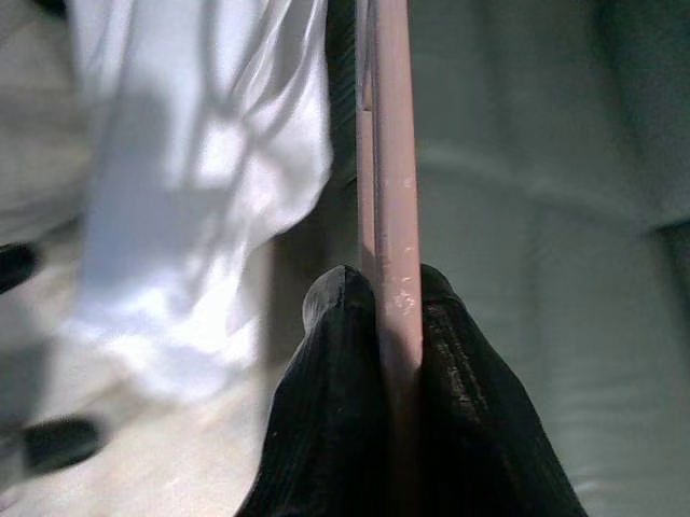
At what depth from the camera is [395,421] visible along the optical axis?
0.064 metres

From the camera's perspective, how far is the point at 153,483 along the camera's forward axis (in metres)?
0.647

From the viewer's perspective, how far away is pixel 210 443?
69.8cm

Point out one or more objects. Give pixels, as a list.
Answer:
- pink hanger [395, 162]

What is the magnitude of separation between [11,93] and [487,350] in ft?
3.523

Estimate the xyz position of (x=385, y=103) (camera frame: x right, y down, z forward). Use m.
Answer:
(0.007, -0.025, 0.072)

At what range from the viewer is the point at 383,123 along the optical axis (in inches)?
2.80

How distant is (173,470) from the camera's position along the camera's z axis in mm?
663

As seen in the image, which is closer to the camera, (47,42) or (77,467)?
(77,467)

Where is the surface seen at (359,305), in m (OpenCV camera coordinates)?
(0.002, 0.009, 0.074)

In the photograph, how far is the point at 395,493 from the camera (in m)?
0.063

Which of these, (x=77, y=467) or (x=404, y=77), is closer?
(x=404, y=77)

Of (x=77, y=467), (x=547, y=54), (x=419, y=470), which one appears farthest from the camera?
(x=547, y=54)

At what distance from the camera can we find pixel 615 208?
2.523ft

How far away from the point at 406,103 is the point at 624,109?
36.86 inches

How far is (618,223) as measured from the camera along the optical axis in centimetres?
76.9

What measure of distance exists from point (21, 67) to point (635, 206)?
121.5 centimetres
